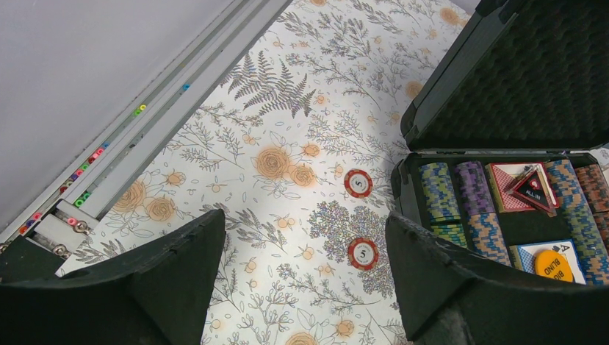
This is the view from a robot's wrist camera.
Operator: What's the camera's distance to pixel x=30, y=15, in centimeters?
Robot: 25.7 cm
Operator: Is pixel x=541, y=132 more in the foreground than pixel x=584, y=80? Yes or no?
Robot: No
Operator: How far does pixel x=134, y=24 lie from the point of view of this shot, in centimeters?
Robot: 36.7 cm
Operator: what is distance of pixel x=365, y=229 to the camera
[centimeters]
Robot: 40.3 cm
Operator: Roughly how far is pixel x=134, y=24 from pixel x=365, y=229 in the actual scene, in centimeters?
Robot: 37.0 cm
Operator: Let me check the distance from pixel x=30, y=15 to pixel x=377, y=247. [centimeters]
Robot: 41.0 cm
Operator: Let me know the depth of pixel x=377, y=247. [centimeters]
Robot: 39.9 cm
